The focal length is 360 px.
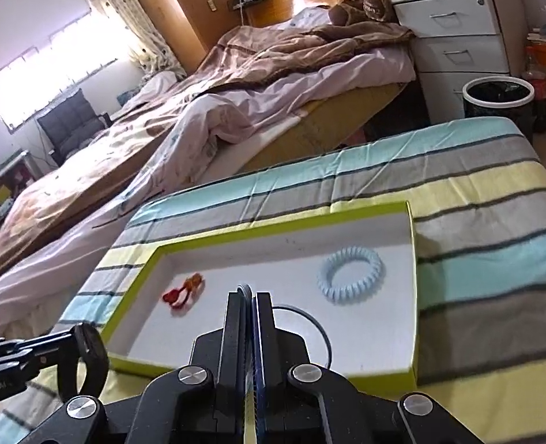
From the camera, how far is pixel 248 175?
0.50 metres

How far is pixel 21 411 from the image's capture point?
0.29 meters

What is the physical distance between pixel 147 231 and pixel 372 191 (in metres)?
0.33

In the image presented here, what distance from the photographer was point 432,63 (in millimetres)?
1110

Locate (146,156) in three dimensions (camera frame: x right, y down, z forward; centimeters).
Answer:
(-39.8, -20.7, 105.8)

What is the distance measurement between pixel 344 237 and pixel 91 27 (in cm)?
309.8

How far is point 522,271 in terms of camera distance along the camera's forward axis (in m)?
0.21

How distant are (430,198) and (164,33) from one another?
289.3 cm

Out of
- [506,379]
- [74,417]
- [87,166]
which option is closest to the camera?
[74,417]

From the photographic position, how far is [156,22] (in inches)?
98.07

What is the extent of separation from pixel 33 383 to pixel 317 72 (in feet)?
3.48

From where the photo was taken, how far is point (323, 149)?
1.08 metres

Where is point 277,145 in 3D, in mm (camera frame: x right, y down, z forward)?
(14, -214, 985)

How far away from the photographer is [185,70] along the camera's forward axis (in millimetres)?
2711

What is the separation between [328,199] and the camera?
386 millimetres

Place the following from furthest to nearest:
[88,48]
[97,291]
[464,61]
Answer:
[88,48]
[464,61]
[97,291]

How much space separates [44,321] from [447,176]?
0.88m

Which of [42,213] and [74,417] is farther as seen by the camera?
[42,213]

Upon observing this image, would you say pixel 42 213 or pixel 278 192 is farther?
pixel 42 213

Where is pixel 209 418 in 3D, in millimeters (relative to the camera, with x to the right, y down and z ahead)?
(-14, 44, 70)

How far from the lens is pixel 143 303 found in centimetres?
35.6

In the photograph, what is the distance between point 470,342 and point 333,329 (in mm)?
100
